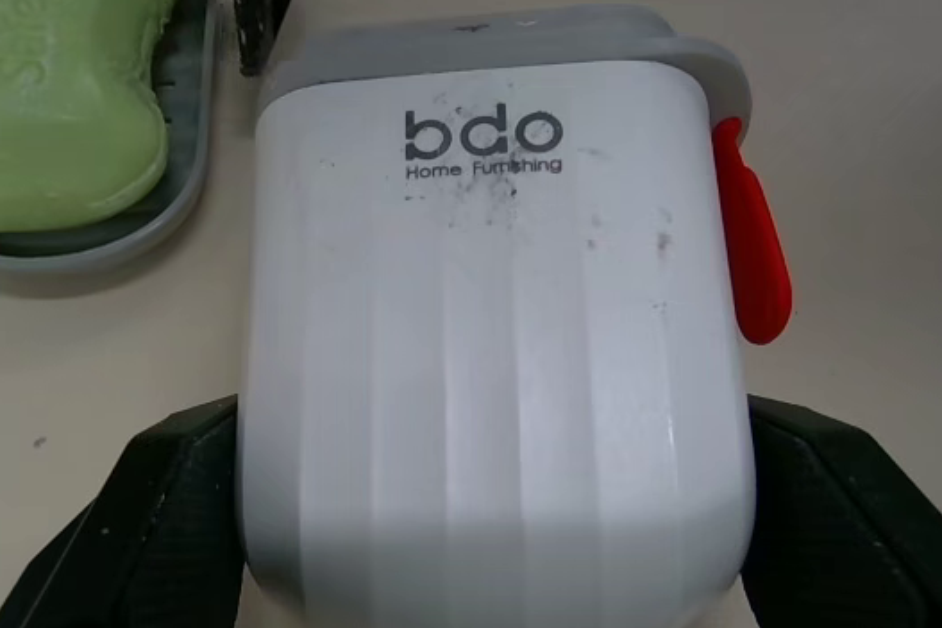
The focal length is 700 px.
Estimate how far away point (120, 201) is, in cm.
12.5
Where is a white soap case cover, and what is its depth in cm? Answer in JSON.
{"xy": [490, 394], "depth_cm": 7.3}
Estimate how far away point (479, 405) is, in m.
0.073
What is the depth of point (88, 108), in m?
0.122
